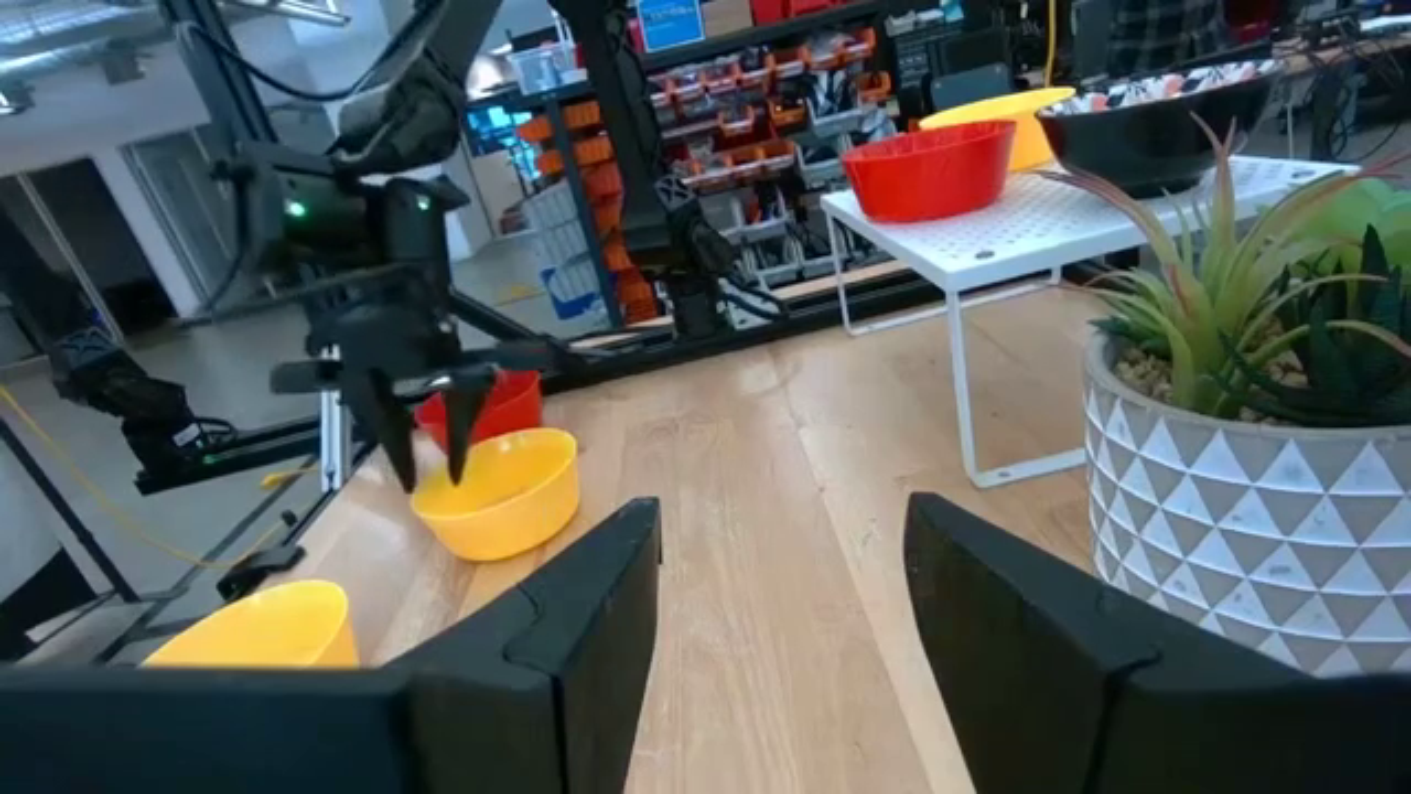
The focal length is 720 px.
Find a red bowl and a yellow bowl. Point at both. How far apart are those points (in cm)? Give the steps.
Red bowl: at (929, 175), depth ≈ 46.7 cm
Yellow bowl: at (497, 514), depth ≈ 45.4 cm
Difference in the image plane ≈ 35.5 cm
Depth difference = 46.7 − 45.4 = 1.3 cm
Distance = √(difference in the image plane² + depth difference²) = √(35.5² + 1.3²) = 35.5 cm
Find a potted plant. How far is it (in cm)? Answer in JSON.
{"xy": [1246, 400], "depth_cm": 22.3}
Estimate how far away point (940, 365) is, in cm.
59.5
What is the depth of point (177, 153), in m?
3.97
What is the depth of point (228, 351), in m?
3.60
